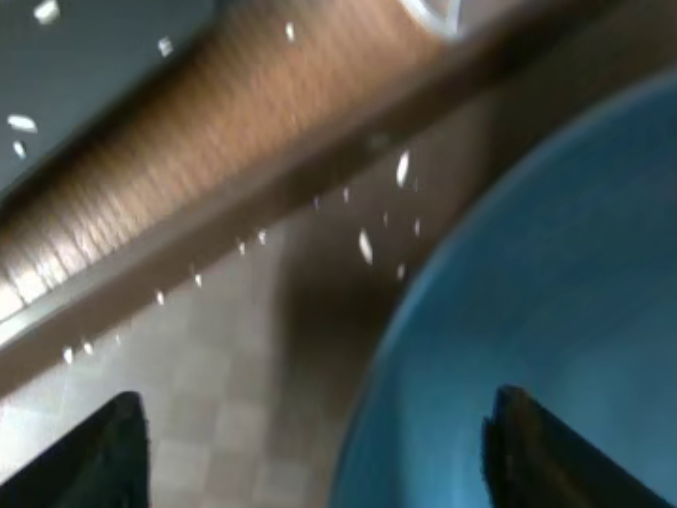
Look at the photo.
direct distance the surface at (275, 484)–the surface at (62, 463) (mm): 95
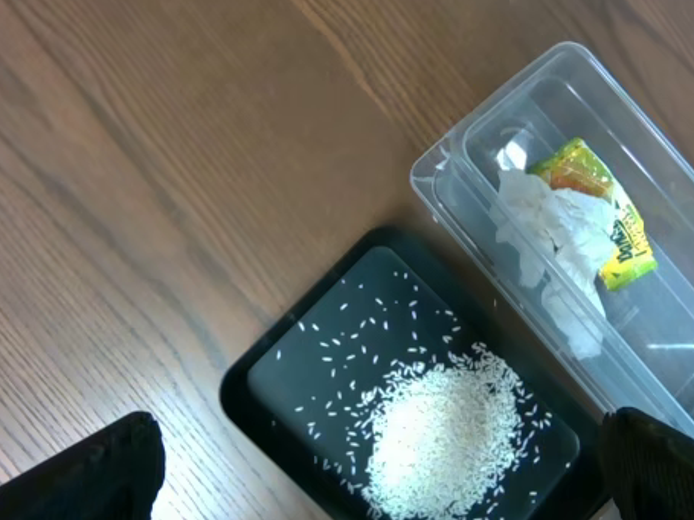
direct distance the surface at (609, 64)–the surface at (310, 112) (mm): 292
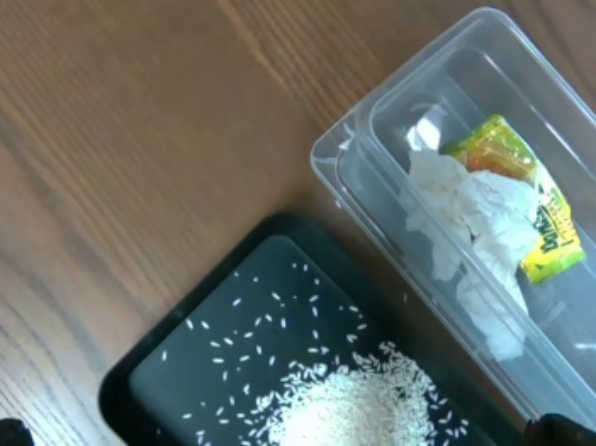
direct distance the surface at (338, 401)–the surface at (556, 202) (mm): 216
